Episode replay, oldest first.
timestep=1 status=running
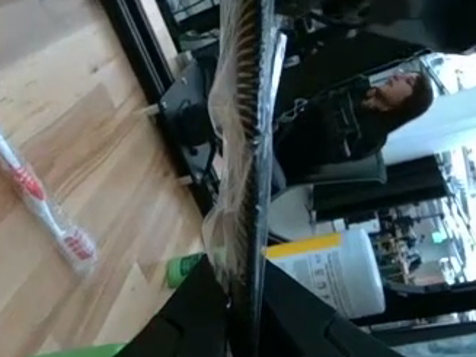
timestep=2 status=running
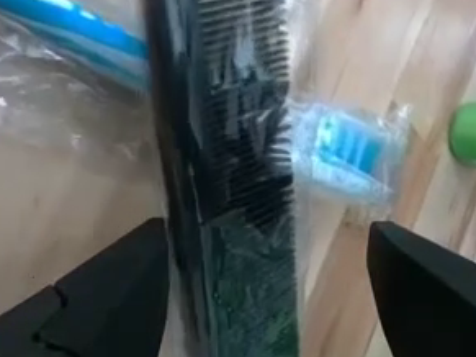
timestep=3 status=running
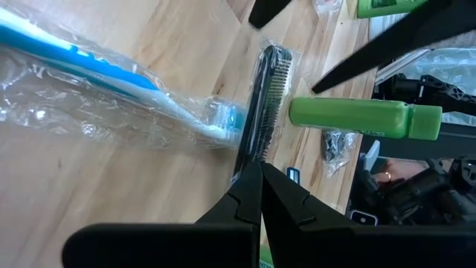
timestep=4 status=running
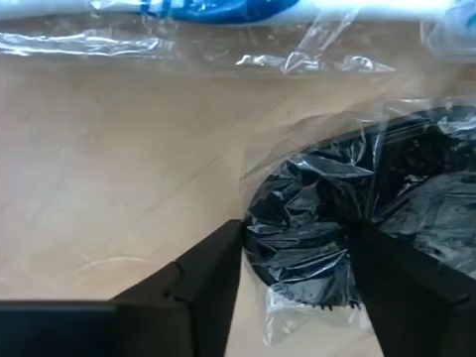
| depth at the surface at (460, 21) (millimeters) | 68 |
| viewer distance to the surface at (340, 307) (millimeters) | 109 |
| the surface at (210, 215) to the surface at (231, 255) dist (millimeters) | 14 |
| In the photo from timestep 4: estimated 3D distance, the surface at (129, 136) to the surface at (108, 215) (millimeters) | 26 |
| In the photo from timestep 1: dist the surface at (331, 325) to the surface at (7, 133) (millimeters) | 343 |
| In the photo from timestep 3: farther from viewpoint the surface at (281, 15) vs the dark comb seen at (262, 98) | surface at (281, 15) |
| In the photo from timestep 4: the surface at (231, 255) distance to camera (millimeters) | 87 |
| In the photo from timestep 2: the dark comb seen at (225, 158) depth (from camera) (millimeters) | 93 |
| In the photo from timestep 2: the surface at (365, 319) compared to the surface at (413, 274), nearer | surface at (413, 274) |
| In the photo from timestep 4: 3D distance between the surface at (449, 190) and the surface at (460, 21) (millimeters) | 46 |
